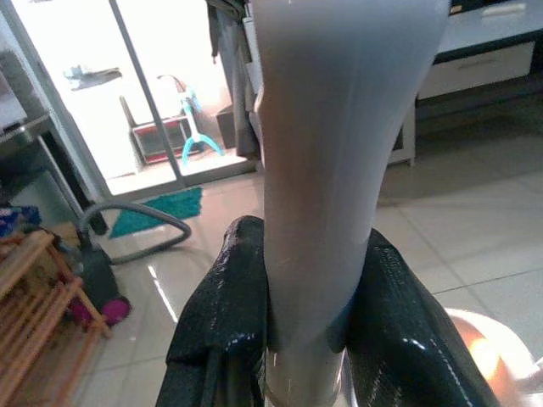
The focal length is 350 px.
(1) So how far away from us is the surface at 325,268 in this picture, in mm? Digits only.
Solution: 59
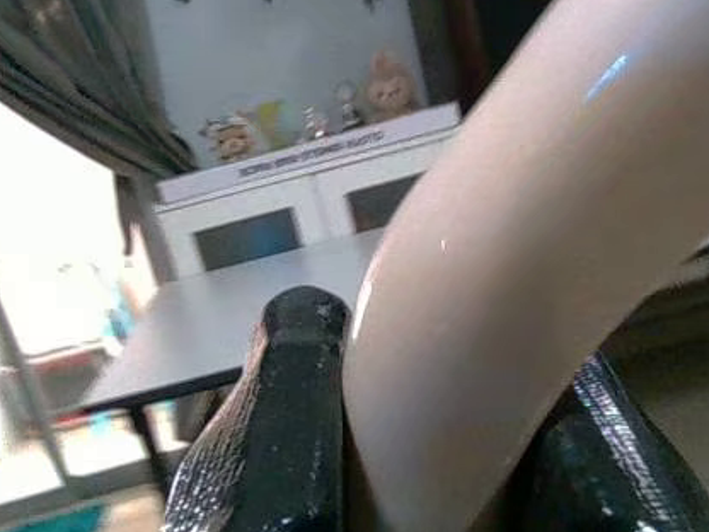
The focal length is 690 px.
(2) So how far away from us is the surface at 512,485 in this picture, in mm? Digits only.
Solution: 66
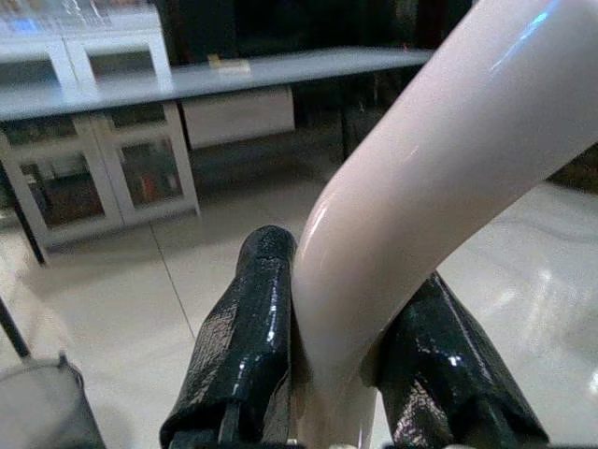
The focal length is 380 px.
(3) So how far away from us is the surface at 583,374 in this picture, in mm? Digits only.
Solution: 879
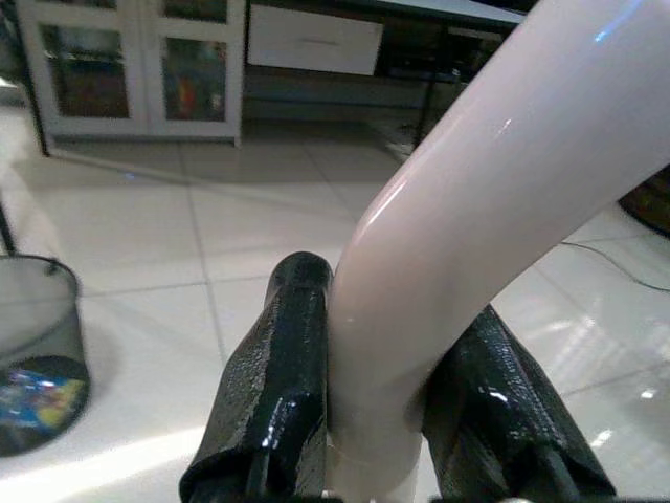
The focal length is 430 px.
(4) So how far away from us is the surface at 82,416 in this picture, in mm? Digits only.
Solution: 732
